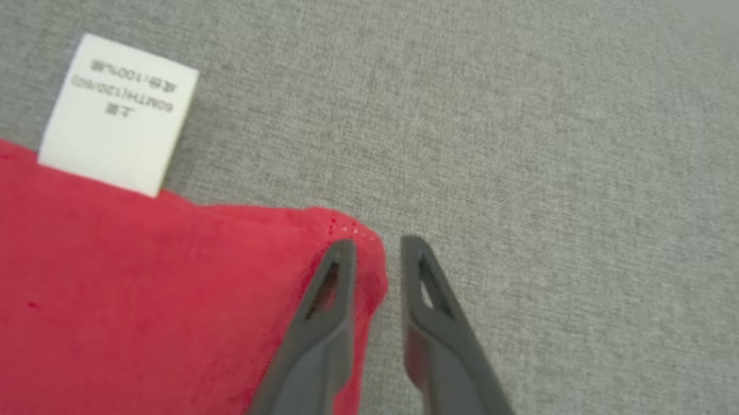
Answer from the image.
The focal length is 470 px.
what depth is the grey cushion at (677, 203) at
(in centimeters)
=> about 15.9 centimeters
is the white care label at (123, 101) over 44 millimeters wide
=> no
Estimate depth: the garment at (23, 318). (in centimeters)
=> about 9.3 centimeters
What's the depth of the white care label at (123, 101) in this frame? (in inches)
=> about 4.1 inches
